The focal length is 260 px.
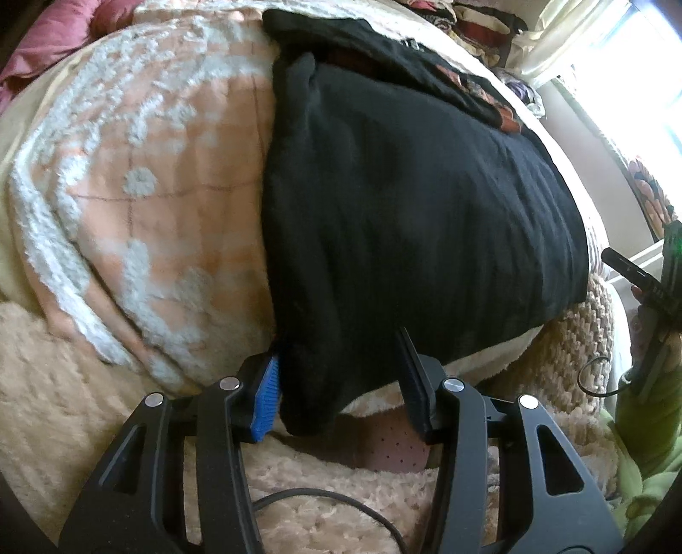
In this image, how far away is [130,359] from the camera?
0.274ft

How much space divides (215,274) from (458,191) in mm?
148

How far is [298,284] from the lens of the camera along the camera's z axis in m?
0.098

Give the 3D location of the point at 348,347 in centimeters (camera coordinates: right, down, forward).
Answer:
(0.3, 3.3, 11.2)

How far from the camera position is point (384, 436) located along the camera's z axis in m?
0.290

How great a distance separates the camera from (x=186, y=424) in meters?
0.060

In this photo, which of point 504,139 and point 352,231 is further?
point 504,139

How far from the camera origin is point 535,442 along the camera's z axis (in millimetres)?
43

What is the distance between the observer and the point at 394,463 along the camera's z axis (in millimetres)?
269

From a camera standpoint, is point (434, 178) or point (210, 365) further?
point (434, 178)

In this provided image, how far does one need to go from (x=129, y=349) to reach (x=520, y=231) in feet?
0.873

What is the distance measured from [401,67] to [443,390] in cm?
25.4

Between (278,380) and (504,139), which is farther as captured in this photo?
(504,139)

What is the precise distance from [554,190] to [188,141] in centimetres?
39.6

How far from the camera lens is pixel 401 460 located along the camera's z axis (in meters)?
0.275

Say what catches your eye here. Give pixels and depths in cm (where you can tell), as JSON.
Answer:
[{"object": "black garment", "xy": [417, 205], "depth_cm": 13.5}, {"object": "green sleeve", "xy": [647, 409]}]

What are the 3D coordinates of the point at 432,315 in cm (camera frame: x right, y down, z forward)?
(5.0, 2.4, 13.6)

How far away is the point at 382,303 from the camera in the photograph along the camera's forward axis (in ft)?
0.396
